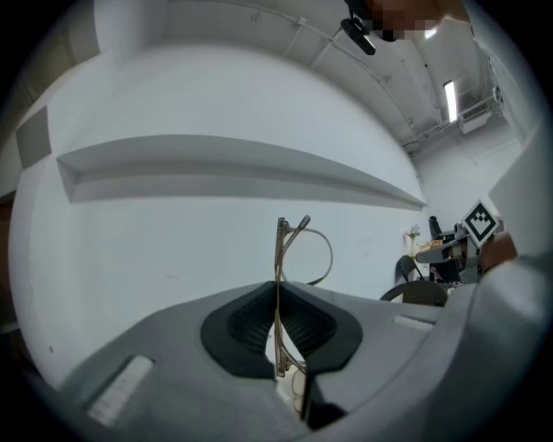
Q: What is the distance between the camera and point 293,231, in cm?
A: From the lens, point 293,231 is about 58.7 cm away.
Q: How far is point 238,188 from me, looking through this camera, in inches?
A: Looking through the camera, point 238,188 is about 21.0 in away.
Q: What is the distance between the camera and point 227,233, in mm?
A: Point 227,233 sits 478 mm from the camera.
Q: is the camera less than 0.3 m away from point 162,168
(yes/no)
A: no
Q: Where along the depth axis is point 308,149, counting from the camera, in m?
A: From the viewpoint of this photo, point 308,149 is 0.528 m away.
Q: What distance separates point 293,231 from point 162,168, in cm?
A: The estimated distance from point 162,168 to point 293,231 is 63.1 cm.
